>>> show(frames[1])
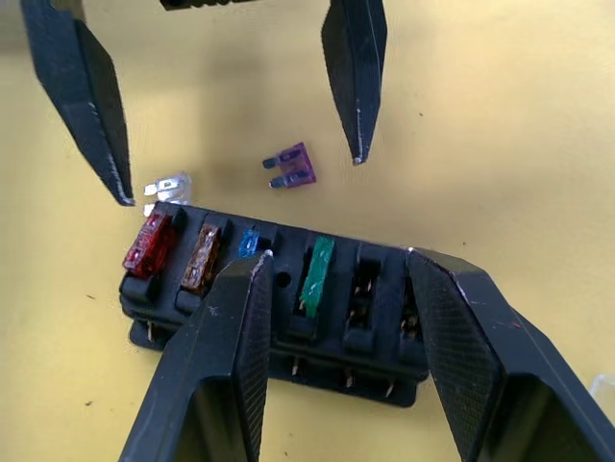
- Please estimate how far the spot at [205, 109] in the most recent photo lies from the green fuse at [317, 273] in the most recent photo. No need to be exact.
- 100 mm
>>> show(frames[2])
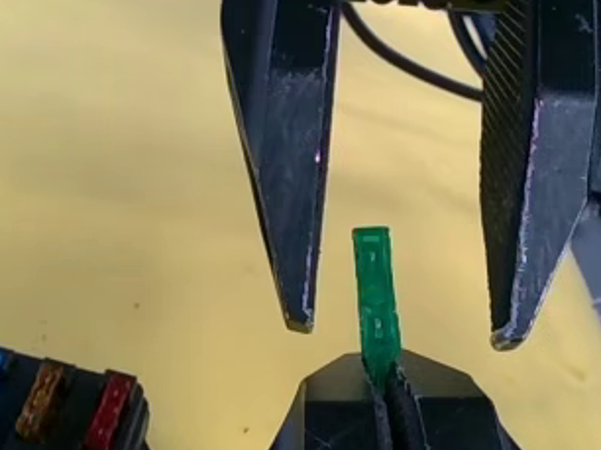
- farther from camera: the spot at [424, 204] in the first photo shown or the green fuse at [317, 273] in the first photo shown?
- the spot at [424, 204] in the first photo shown
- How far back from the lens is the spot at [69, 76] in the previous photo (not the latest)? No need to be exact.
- 99 mm
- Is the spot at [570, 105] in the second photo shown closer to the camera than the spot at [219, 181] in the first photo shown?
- yes
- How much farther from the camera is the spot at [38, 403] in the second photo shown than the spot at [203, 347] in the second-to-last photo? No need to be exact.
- 111 mm
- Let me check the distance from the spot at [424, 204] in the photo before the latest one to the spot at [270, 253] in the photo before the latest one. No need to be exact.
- 73 mm
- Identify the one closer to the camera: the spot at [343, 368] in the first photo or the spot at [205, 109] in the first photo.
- the spot at [343, 368] in the first photo
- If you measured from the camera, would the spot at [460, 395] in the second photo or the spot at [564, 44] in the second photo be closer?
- the spot at [460, 395] in the second photo
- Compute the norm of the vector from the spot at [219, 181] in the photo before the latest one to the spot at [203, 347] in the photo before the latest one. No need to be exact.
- 103 mm
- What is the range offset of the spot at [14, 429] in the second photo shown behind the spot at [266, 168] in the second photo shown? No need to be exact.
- 72 mm
